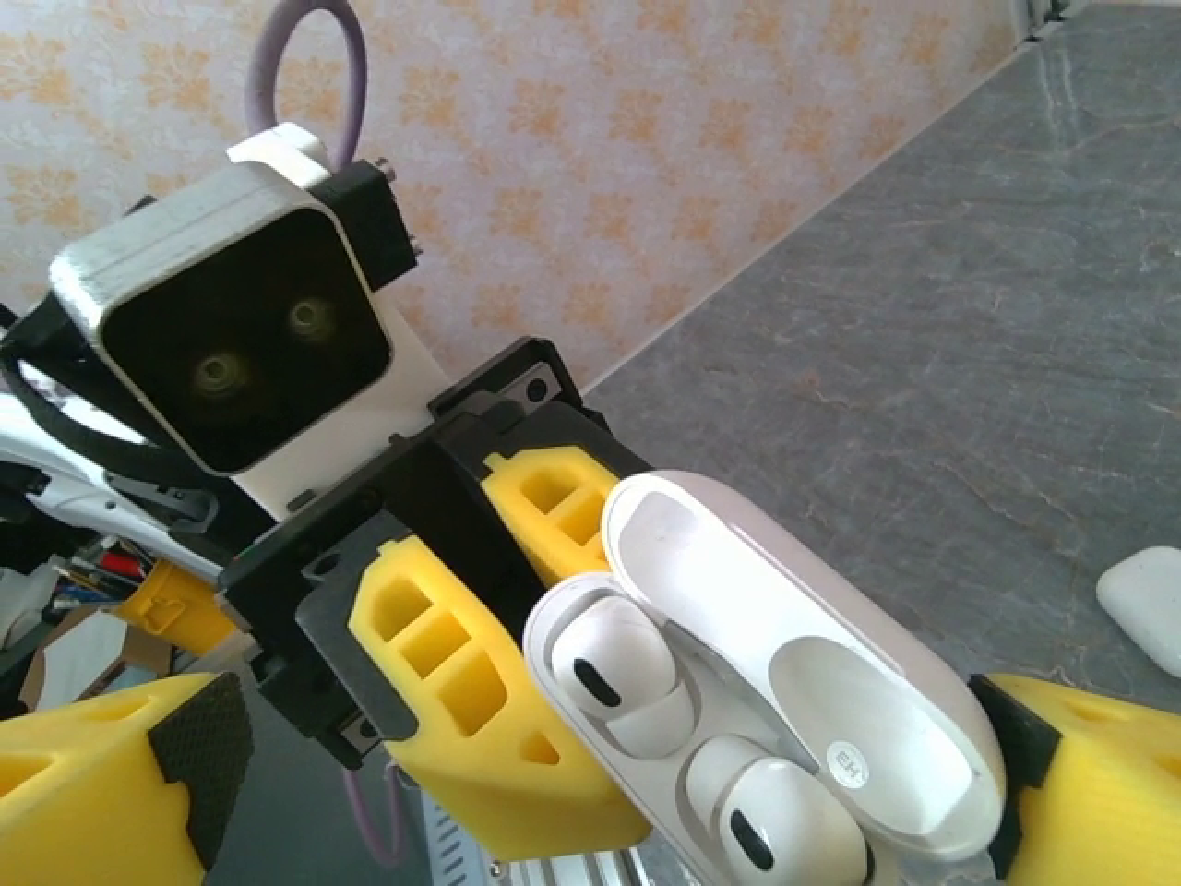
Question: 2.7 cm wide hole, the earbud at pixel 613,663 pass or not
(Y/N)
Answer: Y

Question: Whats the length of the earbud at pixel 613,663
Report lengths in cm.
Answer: 2.2

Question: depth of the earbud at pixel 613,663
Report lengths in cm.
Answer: 9.4

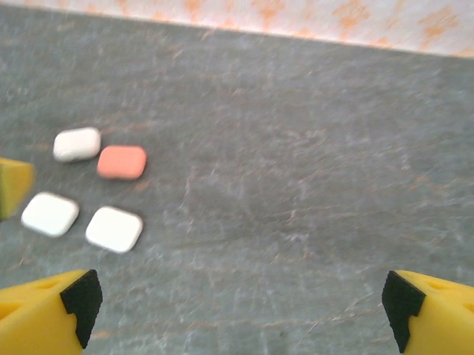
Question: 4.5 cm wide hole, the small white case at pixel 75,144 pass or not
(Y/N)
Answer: N

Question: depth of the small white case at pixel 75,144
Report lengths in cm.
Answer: 38.2

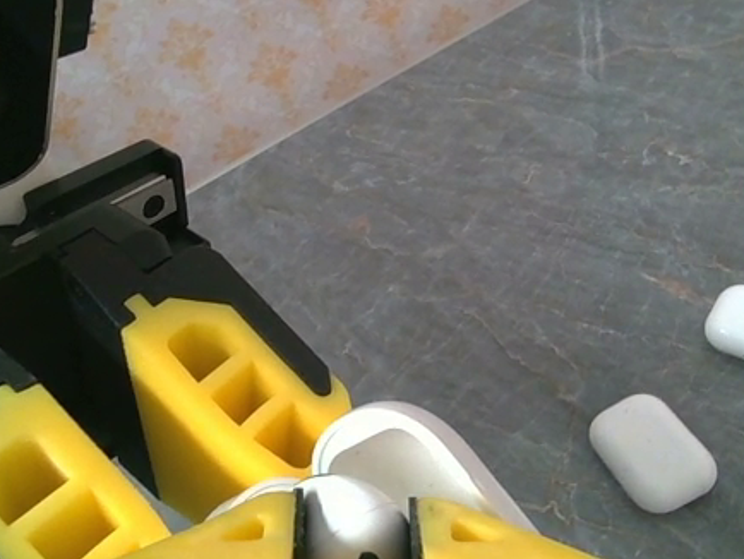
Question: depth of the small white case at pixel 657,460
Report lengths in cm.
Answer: 32.9

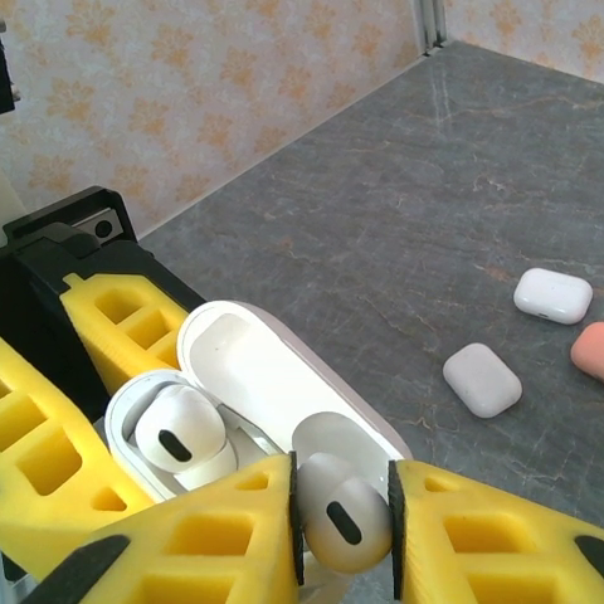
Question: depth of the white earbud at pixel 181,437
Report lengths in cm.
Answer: 8.9

